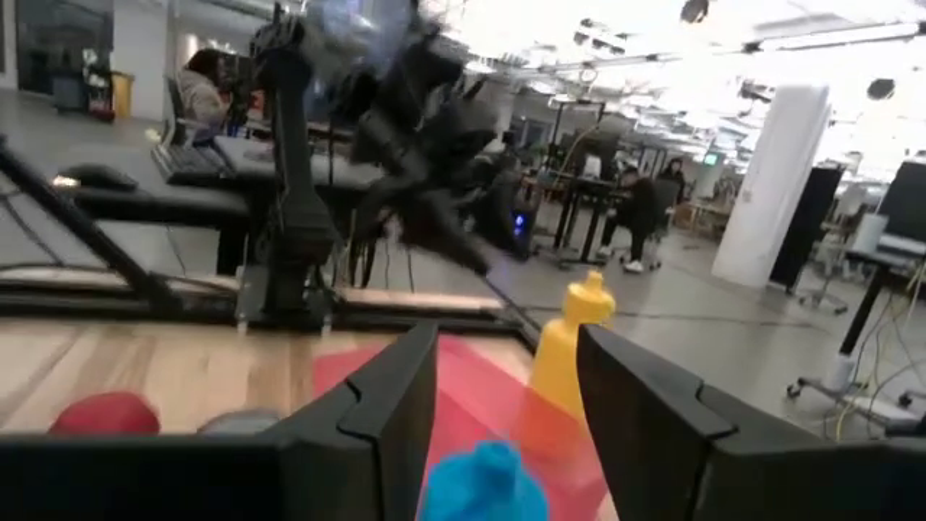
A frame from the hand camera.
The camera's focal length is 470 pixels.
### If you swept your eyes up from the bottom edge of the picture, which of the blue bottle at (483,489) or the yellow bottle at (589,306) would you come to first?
the blue bottle

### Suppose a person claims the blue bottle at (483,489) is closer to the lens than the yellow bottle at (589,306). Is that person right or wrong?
right

